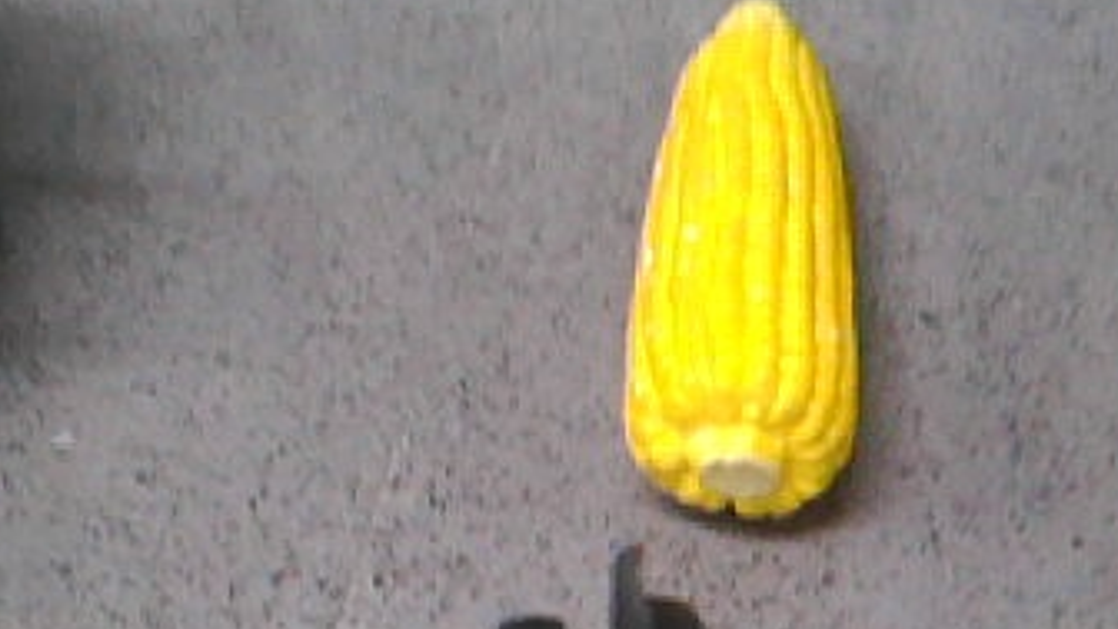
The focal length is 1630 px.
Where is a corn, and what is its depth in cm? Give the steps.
Position in the image: (740, 327)
Edges: (640, 256), (850, 256)
Size in the image = 850 − 640 = 210 px
Real size ≈ 4.8 cm
Distance from the camera = focal length × real size ÷ size in the image = 1630 × 4.8 ÷ 210 = 37.3 cm
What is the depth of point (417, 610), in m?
0.352
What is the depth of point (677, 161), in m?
0.407
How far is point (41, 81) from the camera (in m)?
0.505
